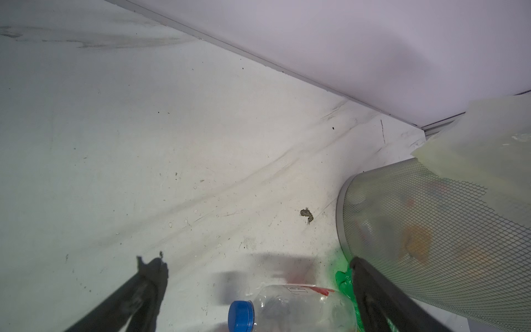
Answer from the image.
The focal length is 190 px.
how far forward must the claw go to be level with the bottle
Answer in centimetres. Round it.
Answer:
7 centimeters
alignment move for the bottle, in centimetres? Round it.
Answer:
1 centimeter right / 19 centimeters down
